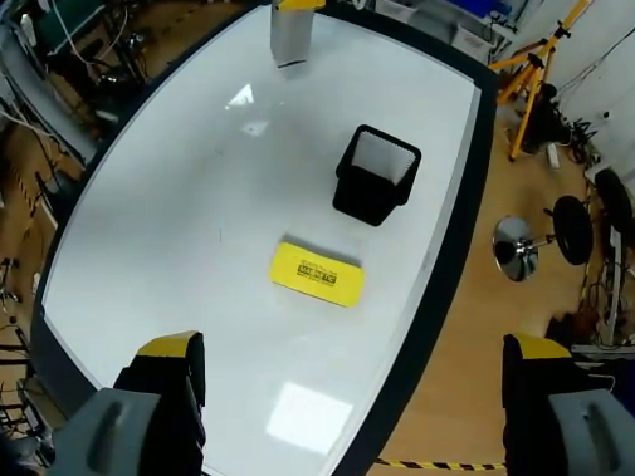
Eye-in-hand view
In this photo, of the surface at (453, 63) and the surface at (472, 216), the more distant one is the surface at (453, 63).
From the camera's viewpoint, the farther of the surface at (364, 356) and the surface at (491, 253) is the surface at (491, 253).
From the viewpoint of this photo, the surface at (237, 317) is 31.8 cm away.
